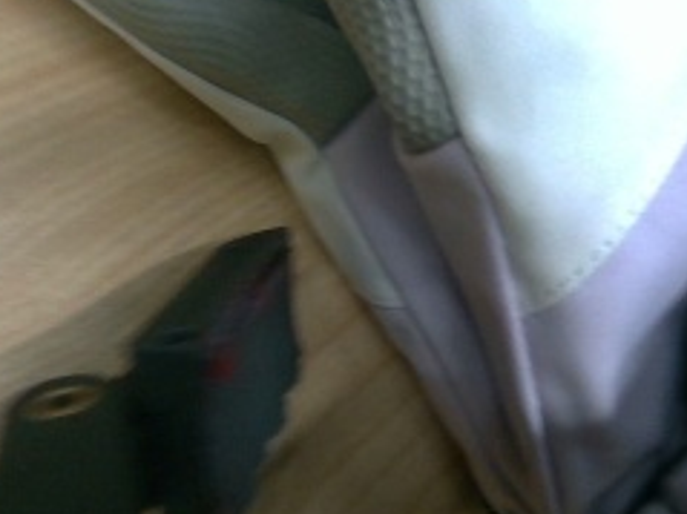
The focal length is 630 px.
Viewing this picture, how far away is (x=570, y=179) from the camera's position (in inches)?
2.78

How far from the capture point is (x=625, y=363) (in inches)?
3.00

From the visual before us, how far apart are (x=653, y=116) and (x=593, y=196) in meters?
0.014

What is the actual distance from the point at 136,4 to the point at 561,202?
0.073 meters

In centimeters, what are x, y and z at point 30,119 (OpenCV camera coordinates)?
(-5.1, -2.3, 11.0)

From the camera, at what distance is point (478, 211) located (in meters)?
0.072

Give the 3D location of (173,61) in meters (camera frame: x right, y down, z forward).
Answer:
(-0.026, -0.031, 0.103)

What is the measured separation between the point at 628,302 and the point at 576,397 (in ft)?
0.045

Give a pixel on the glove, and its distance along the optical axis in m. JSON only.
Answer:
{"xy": [567, 99], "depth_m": 0.069}

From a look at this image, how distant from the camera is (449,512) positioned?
4.26 inches

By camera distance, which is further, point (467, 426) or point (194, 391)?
point (467, 426)

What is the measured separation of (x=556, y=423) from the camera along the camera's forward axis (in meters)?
0.079

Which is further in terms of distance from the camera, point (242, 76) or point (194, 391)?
point (242, 76)

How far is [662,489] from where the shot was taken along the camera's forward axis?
7.7 centimetres

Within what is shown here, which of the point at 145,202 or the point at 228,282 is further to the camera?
the point at 145,202

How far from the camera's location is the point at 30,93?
112 mm

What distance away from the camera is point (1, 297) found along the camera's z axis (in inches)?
3.88
